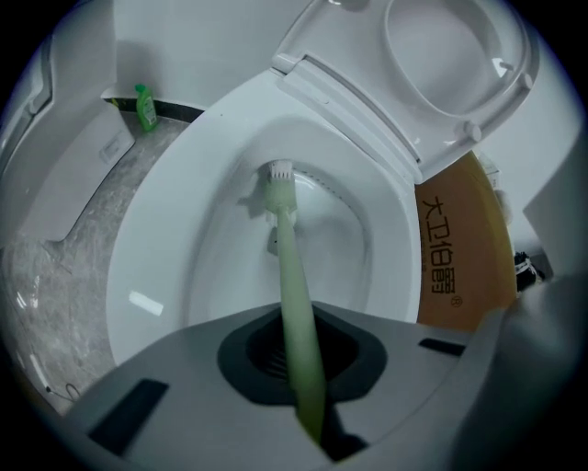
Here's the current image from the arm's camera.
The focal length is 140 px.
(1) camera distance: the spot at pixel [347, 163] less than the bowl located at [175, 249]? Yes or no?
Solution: no
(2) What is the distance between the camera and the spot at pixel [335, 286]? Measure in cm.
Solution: Approximately 28.9 centimetres.
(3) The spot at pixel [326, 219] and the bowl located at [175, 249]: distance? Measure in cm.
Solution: Around 29.3 centimetres, point to point.
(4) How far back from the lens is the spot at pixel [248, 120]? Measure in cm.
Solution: 9.8 centimetres from the camera.
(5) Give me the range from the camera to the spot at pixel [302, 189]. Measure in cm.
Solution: About 28.2 centimetres.
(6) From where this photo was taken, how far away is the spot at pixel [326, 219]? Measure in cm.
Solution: It's about 31.6 centimetres away.
